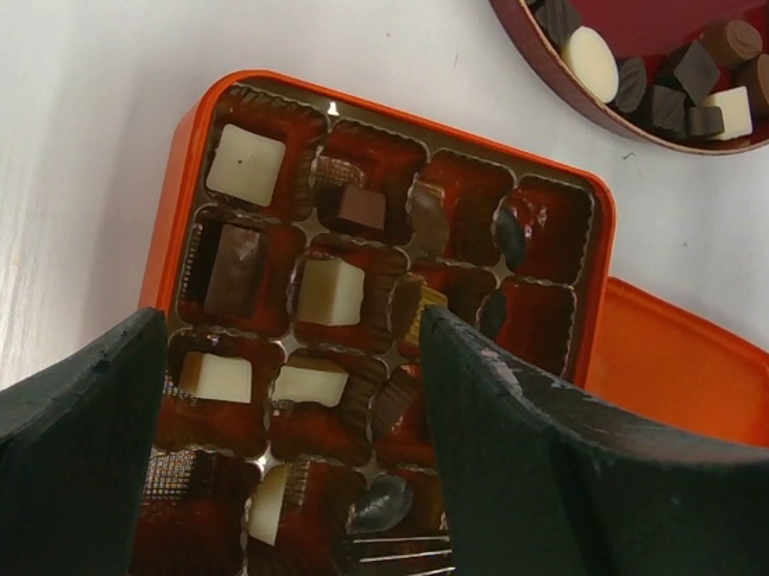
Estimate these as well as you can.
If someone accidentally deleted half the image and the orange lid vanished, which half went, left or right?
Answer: Right
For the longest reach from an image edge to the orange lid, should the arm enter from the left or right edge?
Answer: Left
